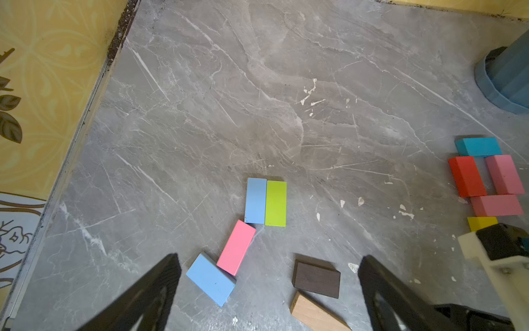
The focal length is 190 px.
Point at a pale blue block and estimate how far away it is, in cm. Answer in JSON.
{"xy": [206, 275], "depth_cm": 23.9}
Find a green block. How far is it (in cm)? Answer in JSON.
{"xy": [276, 187], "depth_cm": 27.4}
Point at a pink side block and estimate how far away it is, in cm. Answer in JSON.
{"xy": [230, 260], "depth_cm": 24.5}
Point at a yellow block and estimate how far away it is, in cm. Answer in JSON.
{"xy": [478, 222], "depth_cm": 27.6}
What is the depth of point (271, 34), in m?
0.376
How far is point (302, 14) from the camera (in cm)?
39.7
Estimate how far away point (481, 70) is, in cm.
35.5
